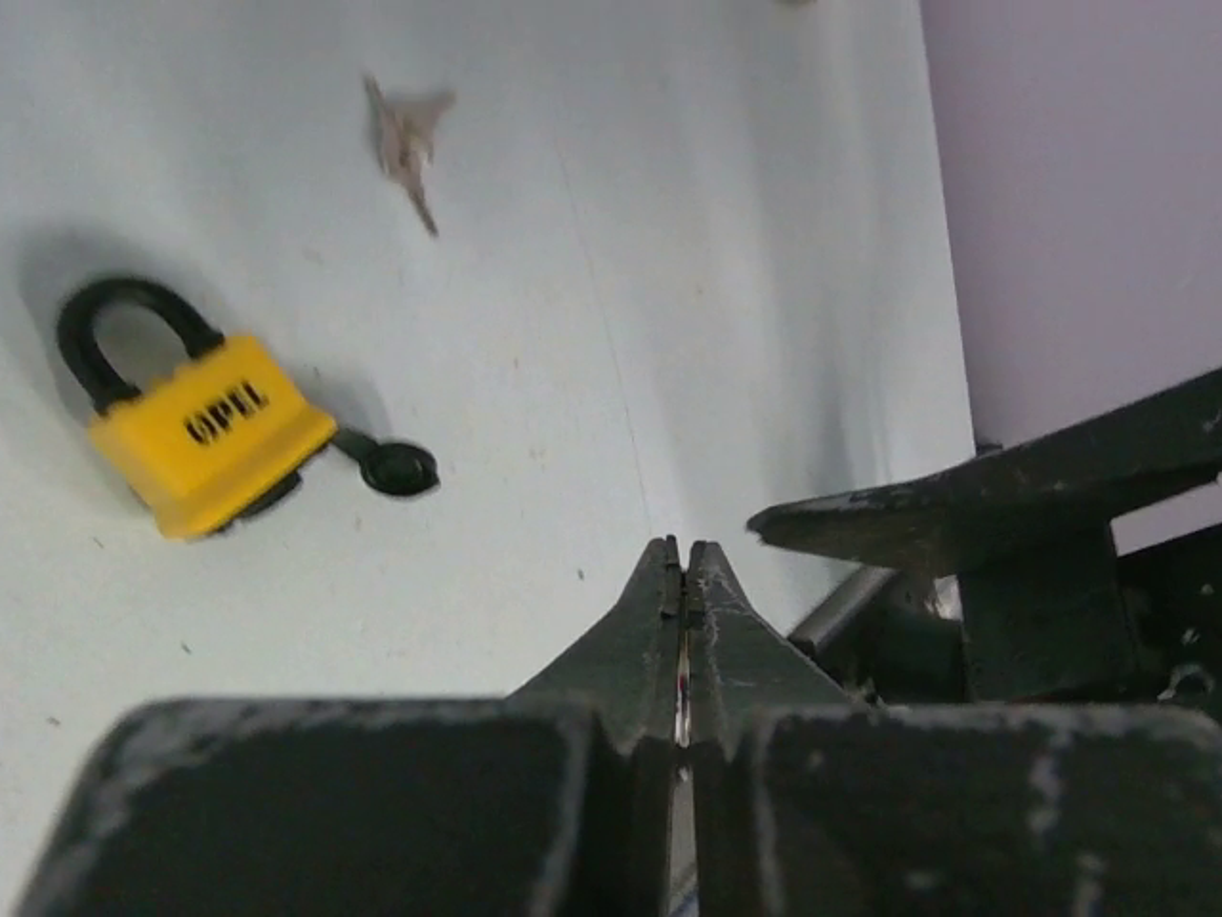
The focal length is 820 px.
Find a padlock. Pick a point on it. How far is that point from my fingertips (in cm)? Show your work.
Where the fingertips would meet: pixel (688, 564), depth ≈ 14.9 cm
Padlock: pixel (210, 438), depth ≈ 20.2 cm
Forward = object depth − fingertip depth = 20.2 − 14.9 = 5.3 cm
Right of the fingertips ≈ -11.9 cm
Down from the fingertips ≈ -2.4 cm
Total distance = √(forward² + right² + down²) = √(5.3² + (-11.9)² + (-2.4)²) = 13.2 cm
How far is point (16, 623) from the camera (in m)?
0.193
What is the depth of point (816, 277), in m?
0.503
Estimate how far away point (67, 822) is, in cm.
3.2
